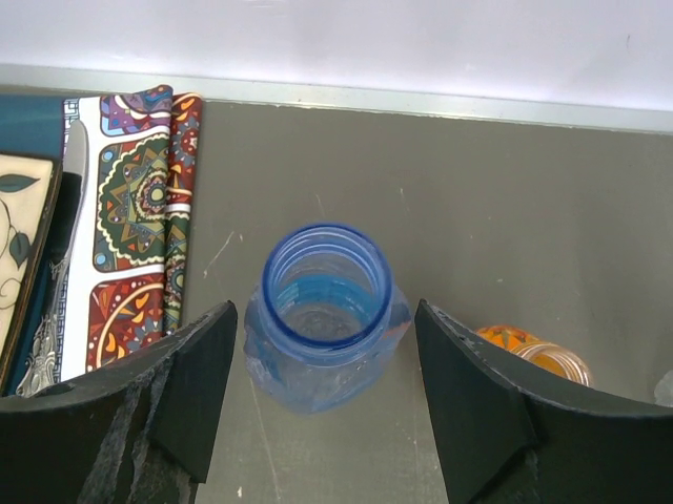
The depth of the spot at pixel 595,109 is 373 mm.
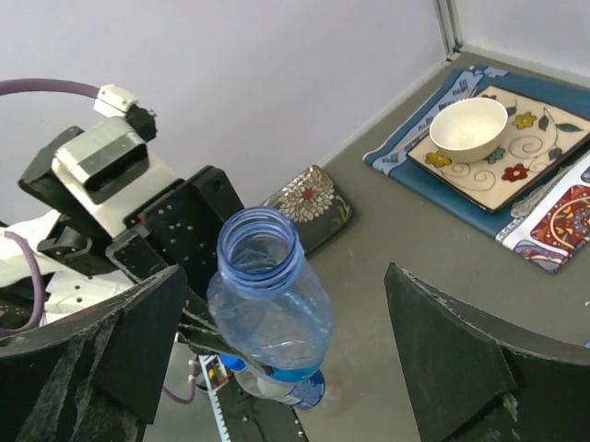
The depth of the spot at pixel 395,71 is 834 mm.
